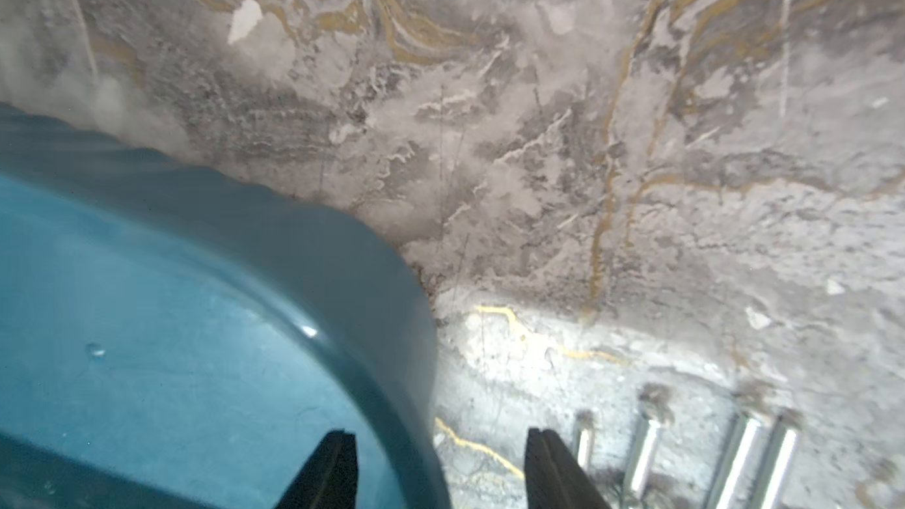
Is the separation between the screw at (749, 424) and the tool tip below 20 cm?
yep
